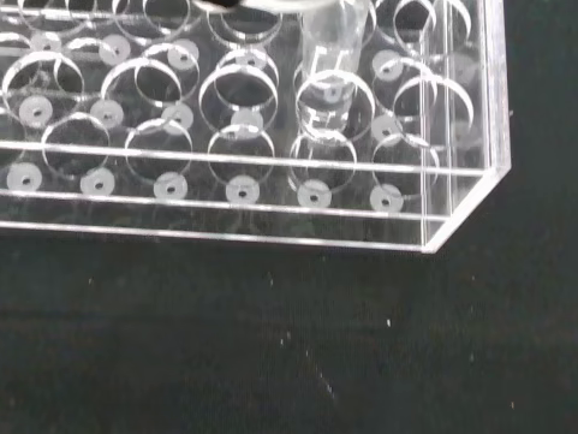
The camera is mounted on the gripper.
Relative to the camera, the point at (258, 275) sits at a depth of 23.7 cm.
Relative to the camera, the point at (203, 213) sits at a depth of 24.2 cm.
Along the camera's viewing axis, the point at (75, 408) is 22.0 cm out.
